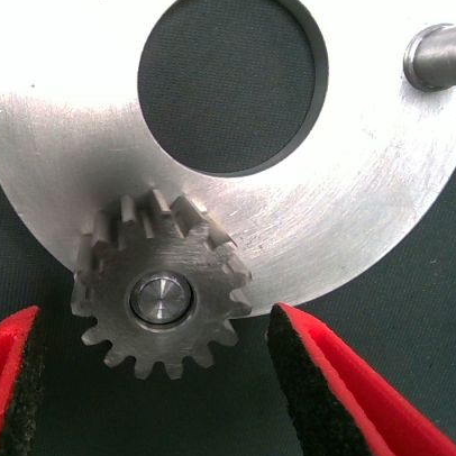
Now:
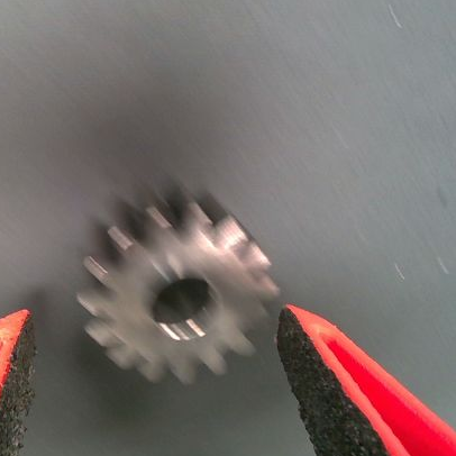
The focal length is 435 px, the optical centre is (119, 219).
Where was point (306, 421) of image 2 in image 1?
on the gripper
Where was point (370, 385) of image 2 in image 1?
on the gripper
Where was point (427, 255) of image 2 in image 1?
out of view
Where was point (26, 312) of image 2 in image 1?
on the gripper
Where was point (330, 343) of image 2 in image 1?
on the gripper
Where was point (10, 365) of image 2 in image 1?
on the gripper
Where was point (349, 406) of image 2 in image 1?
on the gripper
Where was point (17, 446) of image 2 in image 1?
on the gripper
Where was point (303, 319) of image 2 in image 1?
on the gripper
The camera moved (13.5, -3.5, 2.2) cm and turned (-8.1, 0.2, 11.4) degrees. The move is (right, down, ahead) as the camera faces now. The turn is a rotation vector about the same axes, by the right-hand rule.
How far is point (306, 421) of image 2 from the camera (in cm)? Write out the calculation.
Match in image 1: it moves with the camera, so can't triangulate
Depth by eye ≈ 8.1 cm
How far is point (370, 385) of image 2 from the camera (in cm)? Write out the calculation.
Match in image 1: it moves with the camera, so can't triangulate
Depth by eye ≈ 7.0 cm
